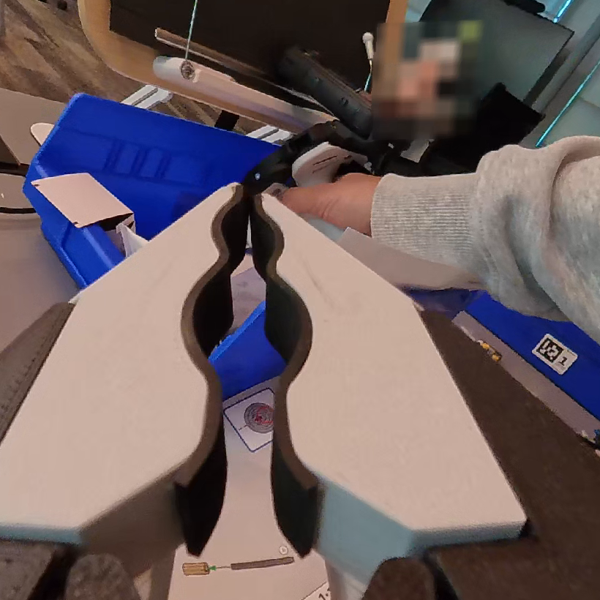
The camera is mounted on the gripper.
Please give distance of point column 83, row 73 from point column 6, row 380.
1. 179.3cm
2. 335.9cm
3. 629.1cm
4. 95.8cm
2
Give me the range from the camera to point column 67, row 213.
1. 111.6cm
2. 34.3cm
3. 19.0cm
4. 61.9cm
2
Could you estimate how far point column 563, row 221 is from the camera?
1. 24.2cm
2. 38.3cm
2
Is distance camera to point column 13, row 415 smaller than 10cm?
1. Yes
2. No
1
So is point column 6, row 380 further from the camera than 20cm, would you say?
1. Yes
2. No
2
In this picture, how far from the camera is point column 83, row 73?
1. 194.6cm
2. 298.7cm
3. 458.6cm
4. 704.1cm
2
